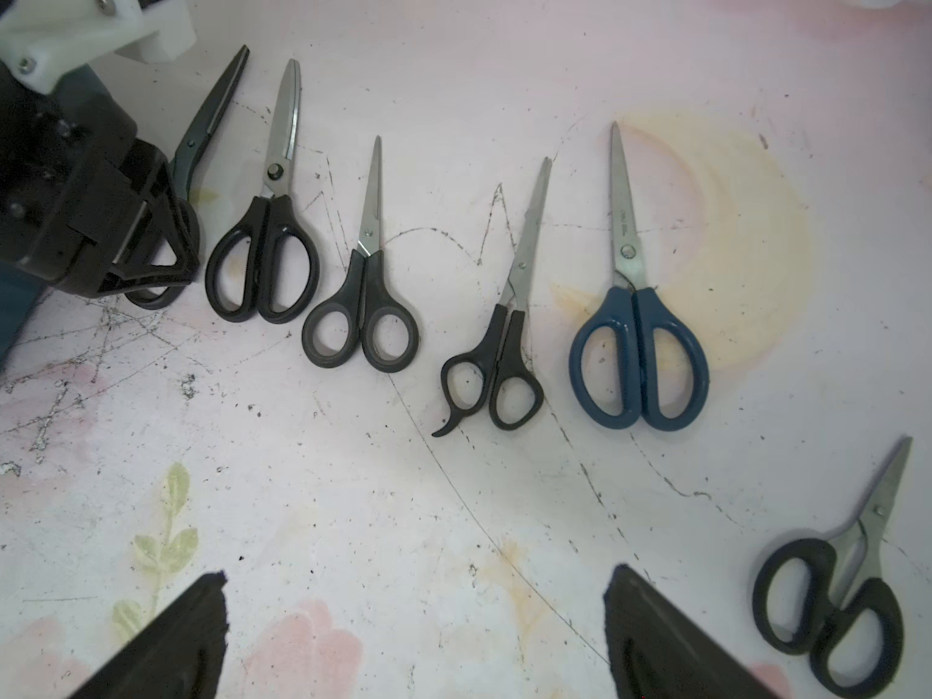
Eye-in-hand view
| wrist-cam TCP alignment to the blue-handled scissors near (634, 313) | 117 mm right, 11 mm up. |
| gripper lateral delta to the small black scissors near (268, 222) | 87 mm left. |
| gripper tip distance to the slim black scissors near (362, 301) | 164 mm. |
